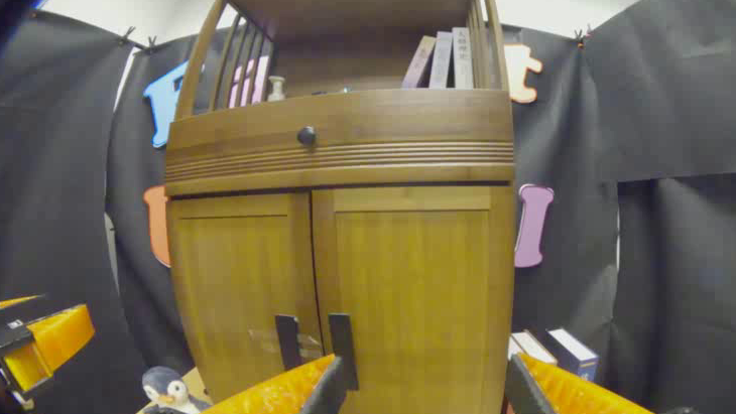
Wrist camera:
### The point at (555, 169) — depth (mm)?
969 mm.

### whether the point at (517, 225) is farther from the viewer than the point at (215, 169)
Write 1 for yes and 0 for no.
1

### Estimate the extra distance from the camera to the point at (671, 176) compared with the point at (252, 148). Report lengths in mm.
123 mm.

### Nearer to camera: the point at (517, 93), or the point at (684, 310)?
The point at (684, 310).

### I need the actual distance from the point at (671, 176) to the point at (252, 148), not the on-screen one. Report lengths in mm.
986 mm.

